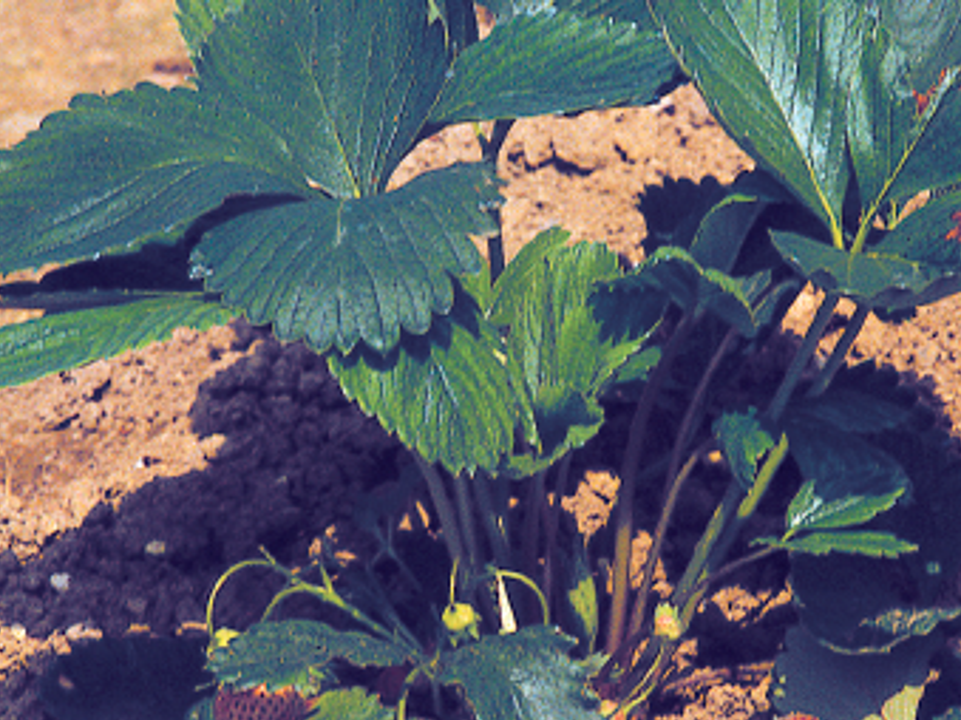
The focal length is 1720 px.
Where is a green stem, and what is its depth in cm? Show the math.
Pixel: (633, 483)
Edges: (608, 653), (681, 316)
Apparent span = √((681 − 608)² + (653 − 316)²) = 345 px
True span ≈ 10.1 cm
Distance from the camera = focal length × true span ÷ apparent span = 1720 × 10.1 ÷ 345 = 50.4 cm
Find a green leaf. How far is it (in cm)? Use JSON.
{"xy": [117, 177], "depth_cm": 42.5}
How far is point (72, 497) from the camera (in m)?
0.56
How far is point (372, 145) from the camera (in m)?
0.44
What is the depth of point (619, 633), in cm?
50.4
